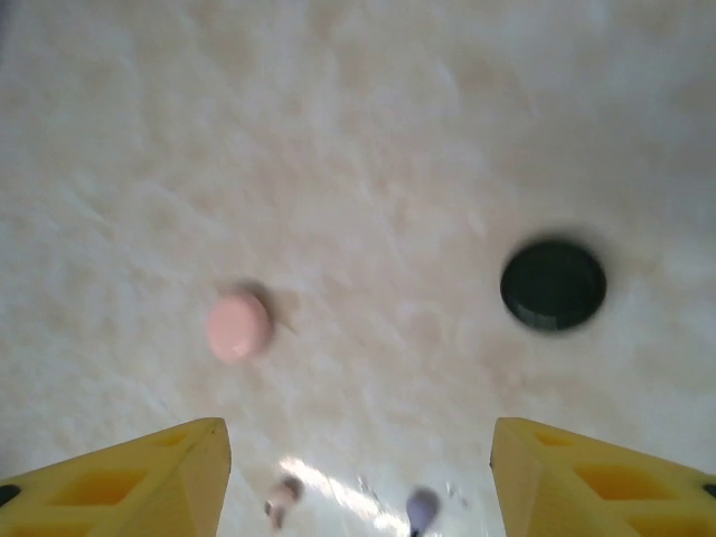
Query: Find the depth of point [622, 139]. (Unit: cm) Format: JSON
Result: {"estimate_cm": 22.4}
Query: How far is point [323, 241] located from point [458, 364], in cm? Format: JSON
Result: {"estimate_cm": 11.8}
Query: distance camera point [458, 364]
(Unit: cm) Format: JSON
Result: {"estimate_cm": 24.5}
Query: From where the camera stands, is point [323, 241] or point [543, 503] closer? Format: JSON
Result: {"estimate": "point [543, 503]"}
Query: Measure the straight-line distance from point [622, 139] to point [385, 16]. (Unit: cm) Format: JSON
Result: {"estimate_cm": 17.4}
Query: Distance from point [474, 52] to point [543, 503], in cm? Format: JSON
Result: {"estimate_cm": 26.4}
